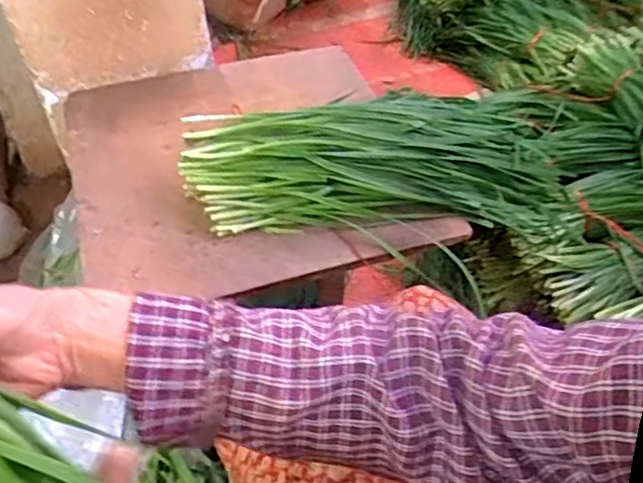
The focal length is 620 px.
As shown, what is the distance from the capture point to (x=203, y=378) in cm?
33.6

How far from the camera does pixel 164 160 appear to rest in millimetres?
813

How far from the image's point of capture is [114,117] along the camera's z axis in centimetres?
86.6

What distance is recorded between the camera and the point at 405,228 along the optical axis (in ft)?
2.305

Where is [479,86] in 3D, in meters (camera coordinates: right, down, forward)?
(0.424, -0.414, 1.669)

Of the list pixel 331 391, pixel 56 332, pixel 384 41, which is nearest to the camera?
pixel 56 332

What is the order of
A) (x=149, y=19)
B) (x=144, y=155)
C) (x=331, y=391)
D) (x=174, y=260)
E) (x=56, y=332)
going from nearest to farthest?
(x=56, y=332)
(x=331, y=391)
(x=174, y=260)
(x=144, y=155)
(x=149, y=19)

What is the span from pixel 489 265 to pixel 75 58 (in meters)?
0.703

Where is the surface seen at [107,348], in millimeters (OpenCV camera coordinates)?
(-111, 56, 324)

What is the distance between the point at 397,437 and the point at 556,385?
9.6 centimetres

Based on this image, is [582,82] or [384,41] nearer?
[582,82]

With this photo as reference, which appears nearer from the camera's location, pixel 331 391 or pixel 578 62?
pixel 331 391

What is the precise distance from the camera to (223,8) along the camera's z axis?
2.055 m

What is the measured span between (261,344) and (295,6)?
77.06 inches

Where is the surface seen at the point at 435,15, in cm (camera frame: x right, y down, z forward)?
(32.2, -64.1, 176.9)

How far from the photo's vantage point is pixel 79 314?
1.052ft

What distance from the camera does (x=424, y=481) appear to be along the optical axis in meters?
0.378

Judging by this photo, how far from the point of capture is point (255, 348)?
0.342 meters

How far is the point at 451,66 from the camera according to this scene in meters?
1.704

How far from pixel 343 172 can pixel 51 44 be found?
49.9cm

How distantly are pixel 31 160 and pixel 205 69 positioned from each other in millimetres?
677

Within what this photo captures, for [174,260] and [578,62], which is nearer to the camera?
[174,260]

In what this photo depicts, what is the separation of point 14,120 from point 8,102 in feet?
0.163
